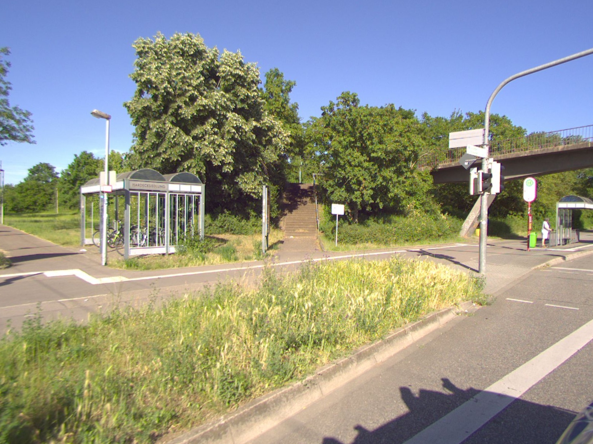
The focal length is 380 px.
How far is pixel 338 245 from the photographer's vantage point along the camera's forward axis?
17.1 m

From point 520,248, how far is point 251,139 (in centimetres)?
1524

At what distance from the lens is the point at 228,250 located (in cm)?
1399

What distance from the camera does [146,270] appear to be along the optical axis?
10708 millimetres

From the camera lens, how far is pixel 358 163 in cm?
1873

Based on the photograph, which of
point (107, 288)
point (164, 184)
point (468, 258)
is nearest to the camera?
point (107, 288)

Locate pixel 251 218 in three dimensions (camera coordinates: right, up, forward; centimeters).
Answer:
(-256, 21, 2149)

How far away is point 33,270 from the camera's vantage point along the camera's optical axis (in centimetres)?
1022

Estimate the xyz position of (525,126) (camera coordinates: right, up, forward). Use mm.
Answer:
(19603, 7843, 32504)

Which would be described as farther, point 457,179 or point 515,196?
point 515,196

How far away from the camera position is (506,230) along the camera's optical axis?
32307 mm

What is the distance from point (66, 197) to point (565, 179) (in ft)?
226

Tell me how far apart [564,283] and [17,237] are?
2331 cm

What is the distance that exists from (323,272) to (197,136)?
1461 centimetres

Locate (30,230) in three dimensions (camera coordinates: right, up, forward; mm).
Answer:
(-16278, -479, 23069)

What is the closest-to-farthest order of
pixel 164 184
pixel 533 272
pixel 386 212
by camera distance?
pixel 533 272 → pixel 164 184 → pixel 386 212

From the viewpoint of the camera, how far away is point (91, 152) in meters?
64.1

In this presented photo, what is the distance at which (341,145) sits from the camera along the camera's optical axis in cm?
1766

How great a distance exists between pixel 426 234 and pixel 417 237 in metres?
1.51

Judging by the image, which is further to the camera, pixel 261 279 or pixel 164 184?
pixel 164 184

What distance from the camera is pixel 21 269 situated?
33.8 ft

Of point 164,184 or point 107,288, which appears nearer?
point 107,288

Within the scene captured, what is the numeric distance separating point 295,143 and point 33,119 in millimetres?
17554
